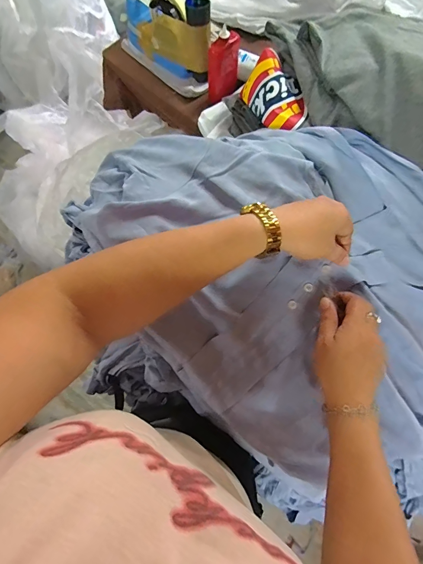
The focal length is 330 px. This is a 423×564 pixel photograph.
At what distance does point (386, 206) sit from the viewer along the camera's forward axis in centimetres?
41.1

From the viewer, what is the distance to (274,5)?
642 mm

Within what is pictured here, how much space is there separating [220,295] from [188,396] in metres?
0.169

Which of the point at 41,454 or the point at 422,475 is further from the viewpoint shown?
the point at 422,475

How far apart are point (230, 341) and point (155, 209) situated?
17.7cm

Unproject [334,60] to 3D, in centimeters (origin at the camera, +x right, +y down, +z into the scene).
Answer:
(17.0, -30.8, 46.5)

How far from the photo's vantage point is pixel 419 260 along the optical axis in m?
0.418

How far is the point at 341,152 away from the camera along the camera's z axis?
0.422m

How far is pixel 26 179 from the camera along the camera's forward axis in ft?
3.825

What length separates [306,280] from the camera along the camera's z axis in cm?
40.2

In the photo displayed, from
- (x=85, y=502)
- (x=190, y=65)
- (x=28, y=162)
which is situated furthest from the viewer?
(x=28, y=162)

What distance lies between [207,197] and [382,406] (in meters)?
0.335

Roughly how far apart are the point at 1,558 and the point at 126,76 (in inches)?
29.11

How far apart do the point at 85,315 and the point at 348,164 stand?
0.354m

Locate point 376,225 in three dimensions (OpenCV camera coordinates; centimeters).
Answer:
(20.4, -7.0, 41.4)

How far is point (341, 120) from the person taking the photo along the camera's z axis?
0.464 m

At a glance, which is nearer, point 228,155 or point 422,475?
point 228,155

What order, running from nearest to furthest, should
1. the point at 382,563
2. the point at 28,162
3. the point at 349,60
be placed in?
the point at 382,563, the point at 349,60, the point at 28,162

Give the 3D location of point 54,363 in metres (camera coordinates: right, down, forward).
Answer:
(-0.114, 0.059, 0.242)

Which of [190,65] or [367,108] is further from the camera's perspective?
[190,65]

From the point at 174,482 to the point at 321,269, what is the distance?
0.278 metres

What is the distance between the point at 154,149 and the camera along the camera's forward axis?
0.429 meters

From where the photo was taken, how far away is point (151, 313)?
0.982 ft
